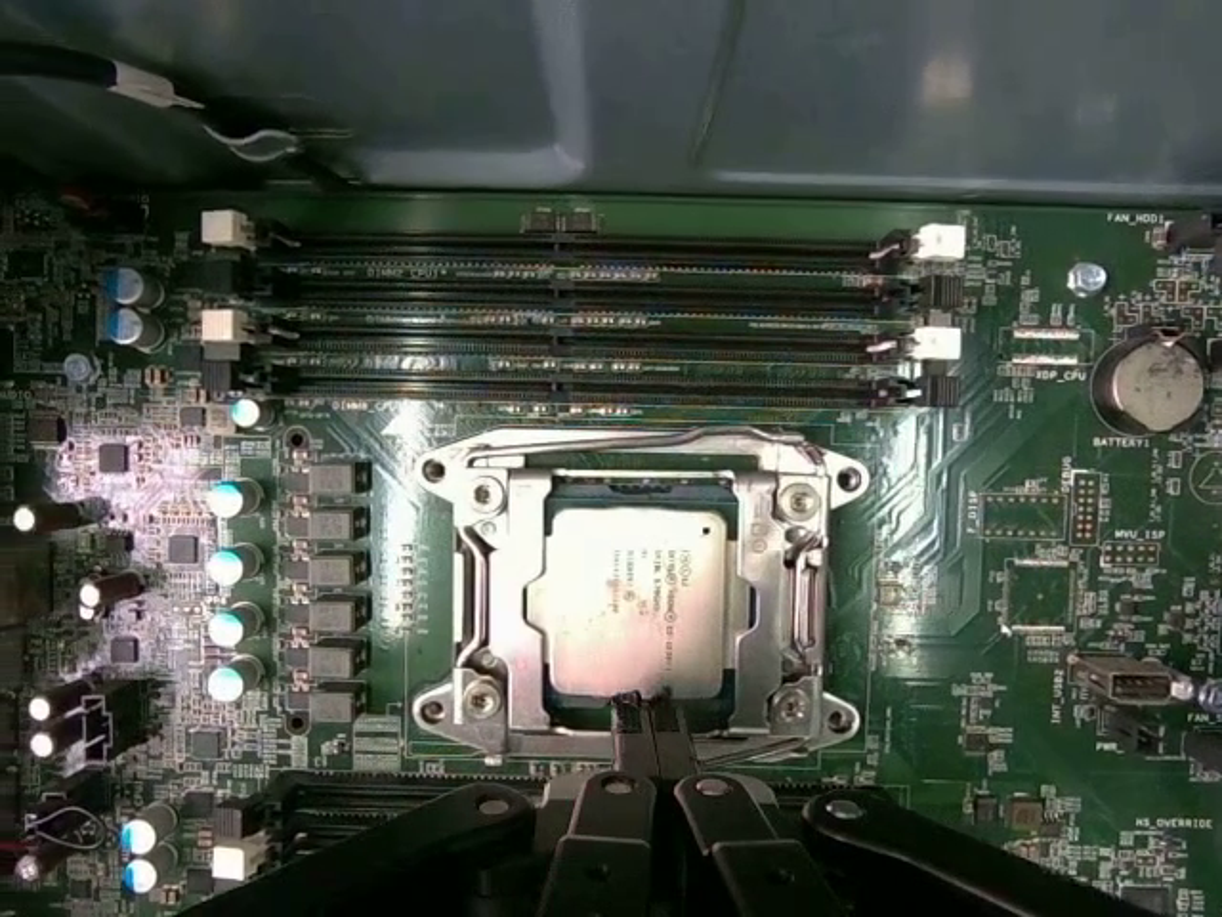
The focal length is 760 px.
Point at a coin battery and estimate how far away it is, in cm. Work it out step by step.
Position in the image: (1144, 383)
Edges: (1148, 323), (1148, 434)
Span in pixels = 434 − 323 = 111 px
Actual span ≈ 2.4 cm
Depth = focal length × actual span / span in pixels = 760 × 2.4 / 111 = 16.4 cm
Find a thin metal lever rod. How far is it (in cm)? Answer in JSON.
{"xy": [631, 444], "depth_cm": 16.9}
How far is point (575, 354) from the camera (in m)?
0.170
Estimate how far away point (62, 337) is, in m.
0.172
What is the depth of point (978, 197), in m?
0.166
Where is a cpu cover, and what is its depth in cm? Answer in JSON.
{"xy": [785, 575], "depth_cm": 16.6}
